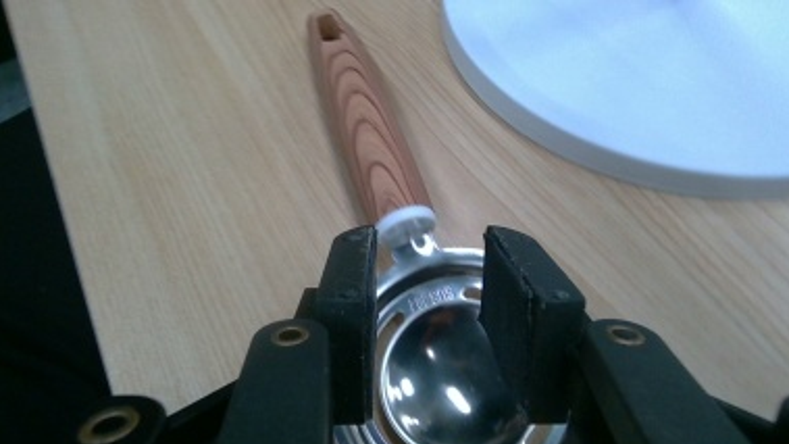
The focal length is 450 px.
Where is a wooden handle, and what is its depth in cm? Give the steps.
Position in the image: (371, 140)
Opposite edges: (330, 126), (388, 103)
Size in the image = sqrt((388 - 330)^2 + (126 - 103)^2) = 62 px
True size ≈ 2.3 cm
Depth = focal length * true size / size in the image = 450 * 2.3 / 62 = 16.7 cm
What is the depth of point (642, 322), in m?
0.14
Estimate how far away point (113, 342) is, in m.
0.14
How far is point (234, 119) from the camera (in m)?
0.19
